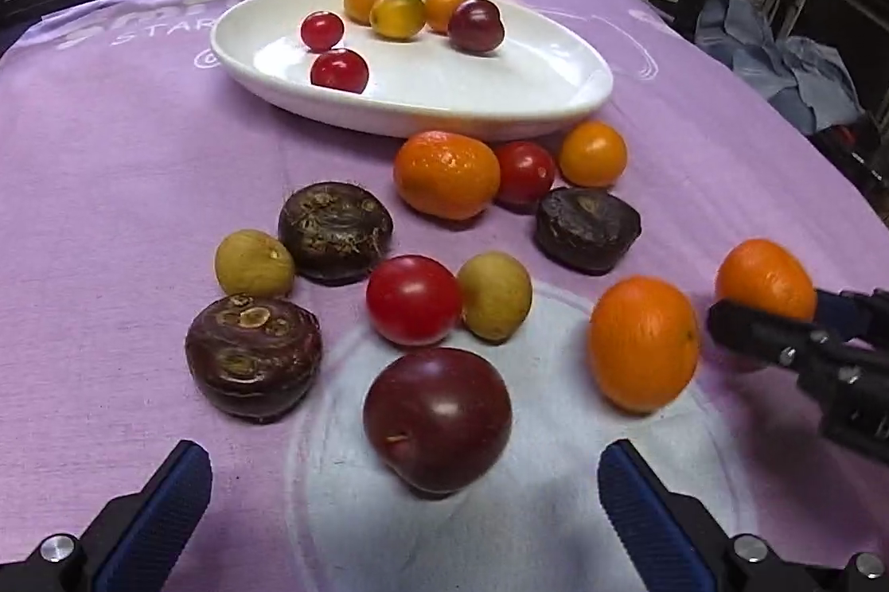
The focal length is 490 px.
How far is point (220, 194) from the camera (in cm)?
20.0
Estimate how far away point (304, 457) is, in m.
0.137
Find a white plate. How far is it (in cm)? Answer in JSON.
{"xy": [545, 77], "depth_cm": 30.2}
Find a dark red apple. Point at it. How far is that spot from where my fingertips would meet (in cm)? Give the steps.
Where the fingertips would meet: at (402, 440), depth ≈ 13.1 cm
Dark red apple: at (439, 407), depth ≈ 11.6 cm
Forward = object depth - fingertip depth = 11.6 - 13.1 = -1.5 cm
Right of the fingertips ≈ 0.9 cm
Down from the fingertips ≈ -1.2 cm
Total distance = sqrt(forward^2 + right^2 + down^2) = sqrt((-1.5)^2 + 0.9^2 + (-1.2)^2) = 2.1 cm
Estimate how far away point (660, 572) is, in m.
0.074
